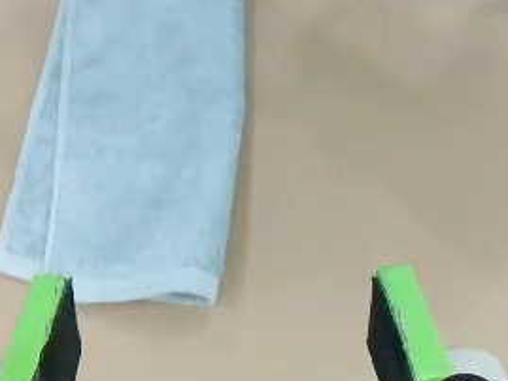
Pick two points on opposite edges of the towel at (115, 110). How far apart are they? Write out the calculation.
Real size ≈ 18.0 cm
Edges: (36, 99), (242, 128)
Size in pixels = sqrt((242 - 36)^2 + (128 - 99)^2) = 208 px
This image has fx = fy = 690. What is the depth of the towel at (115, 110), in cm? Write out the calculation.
Distance = focal length * real size / size in pixels = 690 * 18.0 / 208 = 59.7 cm
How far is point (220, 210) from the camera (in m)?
0.54
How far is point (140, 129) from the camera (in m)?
0.57
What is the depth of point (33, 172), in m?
0.55
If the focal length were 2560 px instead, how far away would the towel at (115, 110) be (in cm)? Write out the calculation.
Distance = focal length * real size / size in pixels = 2560 * 18.0 / 208 = 221.5 cm
